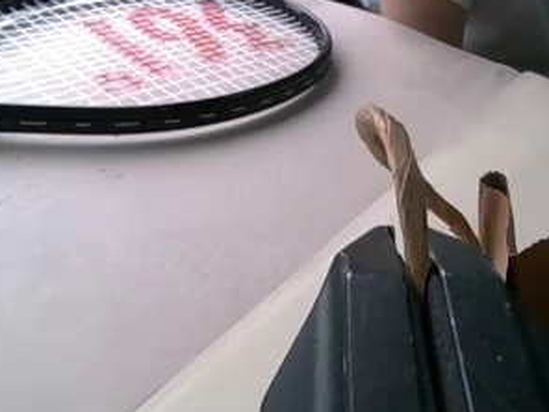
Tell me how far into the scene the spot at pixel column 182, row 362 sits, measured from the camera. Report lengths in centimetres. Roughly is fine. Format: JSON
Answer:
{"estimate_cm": 34}
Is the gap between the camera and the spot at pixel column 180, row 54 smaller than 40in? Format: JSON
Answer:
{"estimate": true}
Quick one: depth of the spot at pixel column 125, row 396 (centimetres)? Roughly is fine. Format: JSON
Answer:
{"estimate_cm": 33}
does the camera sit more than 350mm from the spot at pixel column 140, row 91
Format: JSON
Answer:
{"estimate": true}
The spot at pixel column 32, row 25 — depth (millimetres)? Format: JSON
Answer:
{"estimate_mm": 568}
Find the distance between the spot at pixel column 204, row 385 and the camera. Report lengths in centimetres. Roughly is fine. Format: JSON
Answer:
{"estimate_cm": 33}
